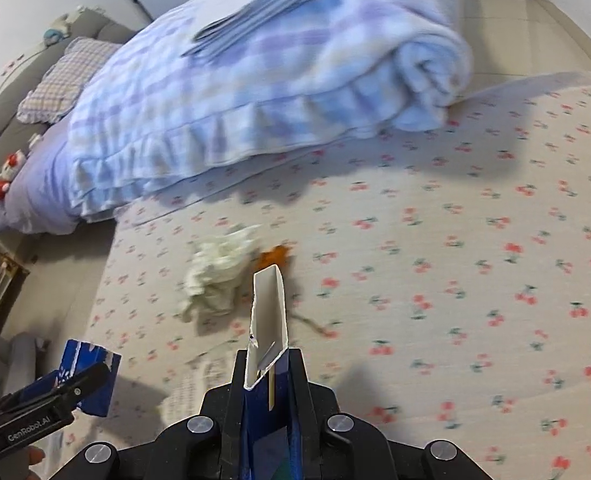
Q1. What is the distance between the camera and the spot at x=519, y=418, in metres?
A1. 0.150

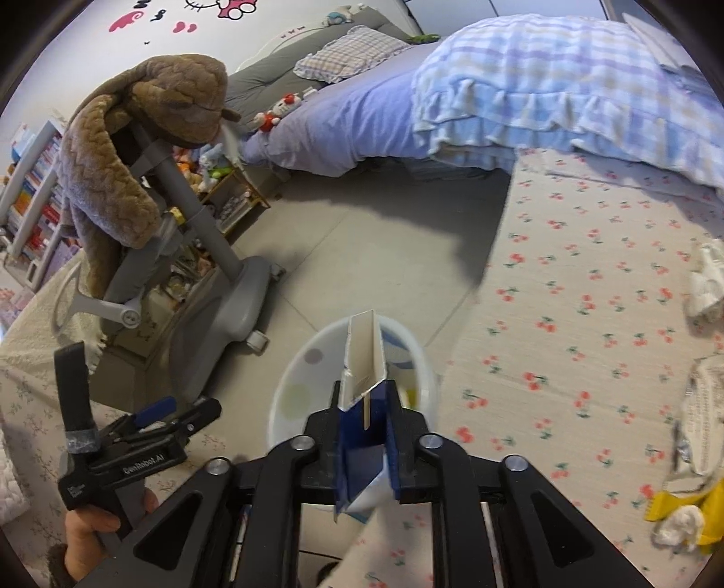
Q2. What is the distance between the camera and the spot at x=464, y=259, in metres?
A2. 0.638

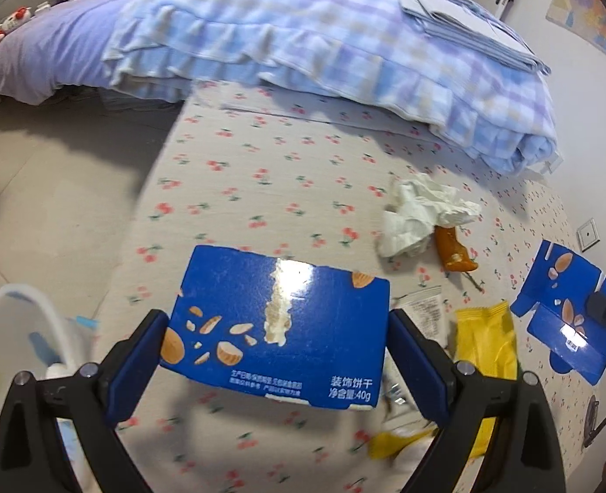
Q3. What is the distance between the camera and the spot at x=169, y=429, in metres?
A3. 0.122

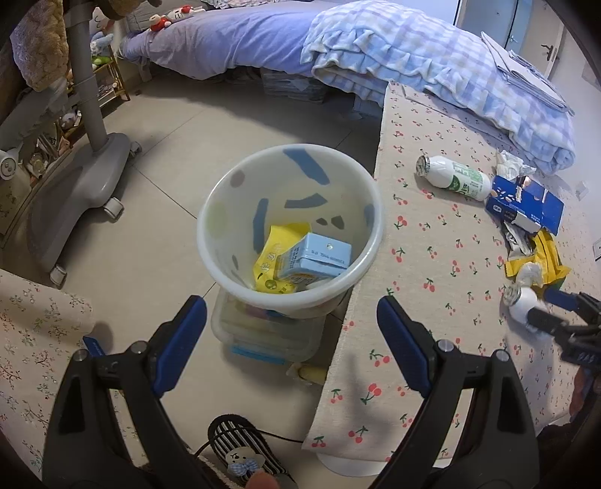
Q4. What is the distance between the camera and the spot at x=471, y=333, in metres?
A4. 0.157

